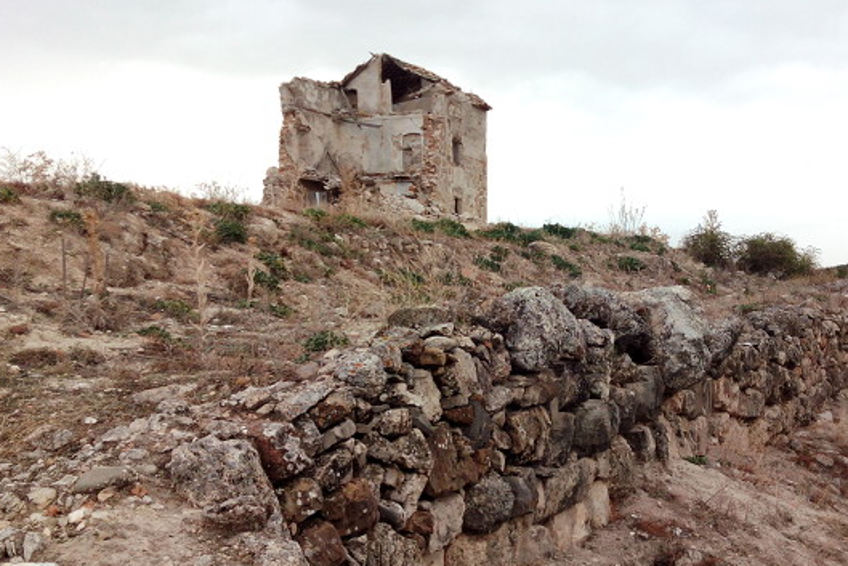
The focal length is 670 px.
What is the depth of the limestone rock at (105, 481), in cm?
353.7
